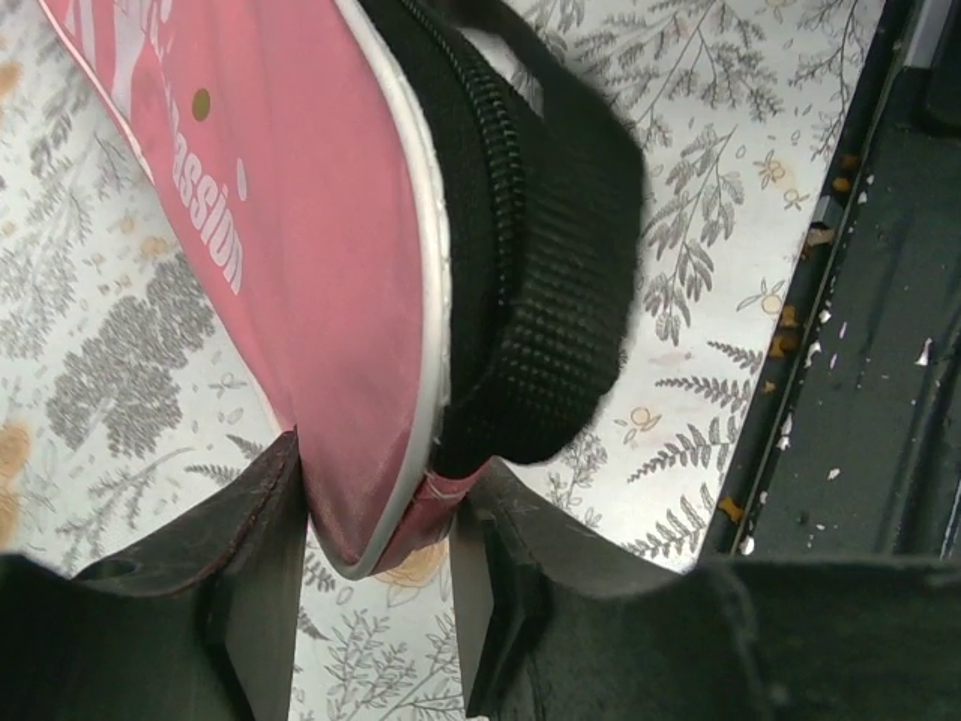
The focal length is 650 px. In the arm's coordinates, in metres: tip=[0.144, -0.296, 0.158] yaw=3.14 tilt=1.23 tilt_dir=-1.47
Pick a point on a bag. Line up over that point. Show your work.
Bag: at (404, 217)
Spot straight below the gripper: (387, 448)
Gap right in the picture ≈ 0.023 m
Gap up in the picture ≈ 0.018 m
Picture right, in the arm's axes = (cos(yaw), sin(yaw)) = (cos(3.14), sin(3.14)) = (-1.000, 0.002)
Picture up, in the arm's axes = (-sin(yaw), cos(yaw)) = (-0.002, -1.000)
Move = gap right × picture right + gap up × picture up = 0.023 × (-1.000, 0.002) + 0.018 × (-0.002, -1.000) = (-0.023, -0.018) m
New position = tip + move = (0.144, -0.296) + (-0.023, -0.018) = (0.121, -0.314) m
Distance to move = √((-0.023)² + (-0.018)²) = 0.029 m
Lined up before the move (within 0.02 m)? 0.029 ≥ 0.02, so no
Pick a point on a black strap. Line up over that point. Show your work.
Black strap: at (514, 416)
Spot straight below the gripper: (387, 448)
Gap right in the picture ≈ 0.035 m
Gap up in the picture ≈ -0.009 m (measured parallel to the ground, though from here the point appears above the landing spot)
Picture right, in the arm's axes = (cos(yaw), sin(yaw)) = (cos(3.14), sin(3.14)) = (-1.000, 0.002)
Picture up, in the arm's axes = (-sin(yaw), cos(yaw)) = (-0.002, -1.000)
Move = gap right × picture right + gap up × picture up = 0.035 × (-1.000, 0.002) + (-0.009) × (-0.002, -1.000) = (-0.035, 0.009) m
New position = tip + move = (0.144, -0.296) + (-0.035, 0.009) = (0.109, -0.287) m
Distance to move = √((-0.035)² + 0.009²) = 0.036 m
Lined up before the move (within 0.02 m)? 0.036 ≥ 0.02, so no
